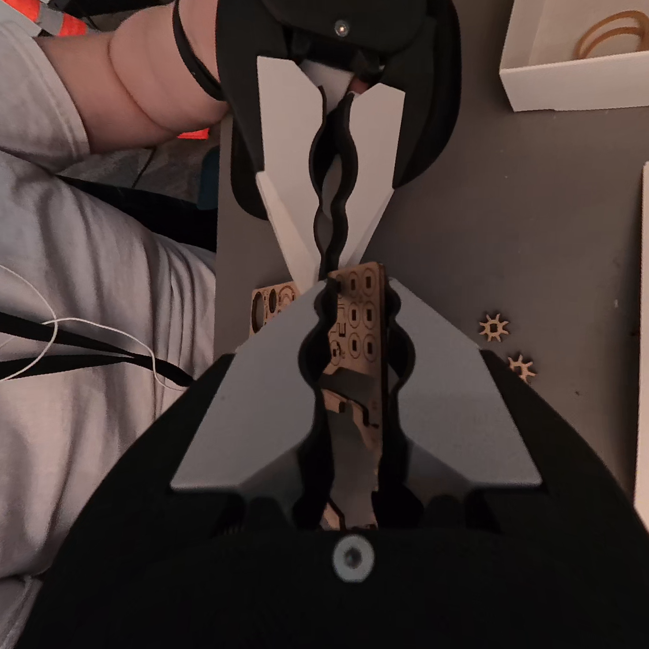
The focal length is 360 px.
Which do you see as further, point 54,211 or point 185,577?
point 54,211

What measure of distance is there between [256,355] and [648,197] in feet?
0.54

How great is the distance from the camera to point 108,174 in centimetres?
222.3

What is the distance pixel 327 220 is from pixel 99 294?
0.24 meters

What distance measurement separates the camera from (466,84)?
0.598 ft

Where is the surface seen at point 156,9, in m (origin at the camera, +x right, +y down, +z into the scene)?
(-0.133, -0.255, 0.291)

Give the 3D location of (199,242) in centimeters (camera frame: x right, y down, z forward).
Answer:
(-22.5, -15.5, 67.5)

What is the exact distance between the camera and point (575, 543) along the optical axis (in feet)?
0.17

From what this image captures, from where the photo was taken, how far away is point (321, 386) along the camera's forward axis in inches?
7.42

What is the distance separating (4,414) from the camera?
0.29 meters

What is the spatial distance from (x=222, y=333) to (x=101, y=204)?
0.21 m

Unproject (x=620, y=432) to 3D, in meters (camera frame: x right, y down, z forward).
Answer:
(0.123, 0.044, 0.137)

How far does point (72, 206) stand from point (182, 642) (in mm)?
404

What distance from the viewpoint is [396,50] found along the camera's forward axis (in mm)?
140

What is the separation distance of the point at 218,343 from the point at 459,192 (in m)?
0.22

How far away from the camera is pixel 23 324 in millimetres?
297

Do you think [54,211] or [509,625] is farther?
[54,211]

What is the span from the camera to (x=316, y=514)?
0.14 meters

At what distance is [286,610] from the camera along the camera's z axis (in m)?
0.05

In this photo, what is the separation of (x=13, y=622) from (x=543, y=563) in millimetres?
359
